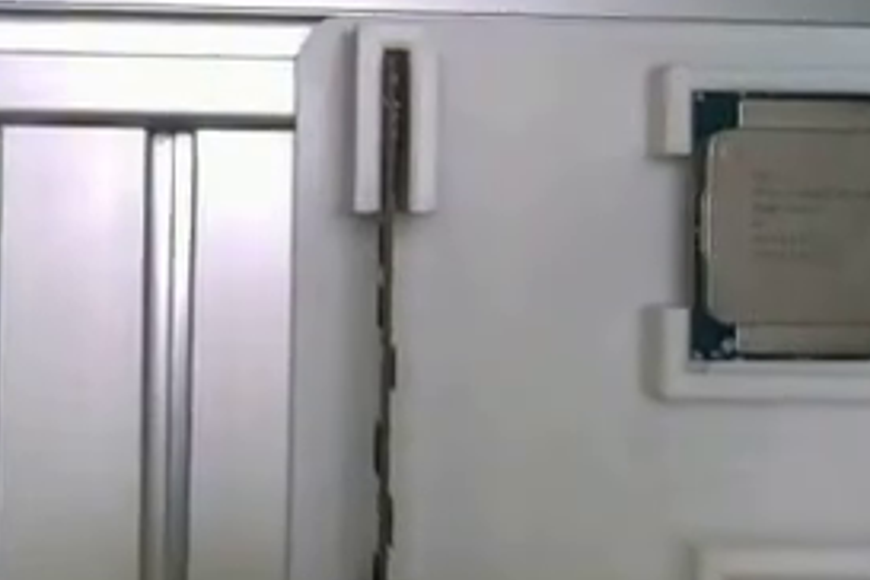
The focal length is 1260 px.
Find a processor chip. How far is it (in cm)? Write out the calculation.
Location: (804, 176)
Opposite edges: (805, 357), (809, 96)
Span in the image = sqrt((809 - 805)^2 + (357 - 96)^2) = 261 px
Physical span: about 5.0 cm
Distance from the camera = focal length * physical span / span in the image = 1260 * 5.0 / 261 = 24.1 cm
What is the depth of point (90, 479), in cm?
25.6
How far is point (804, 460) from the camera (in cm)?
25.1
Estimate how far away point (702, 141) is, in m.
0.241
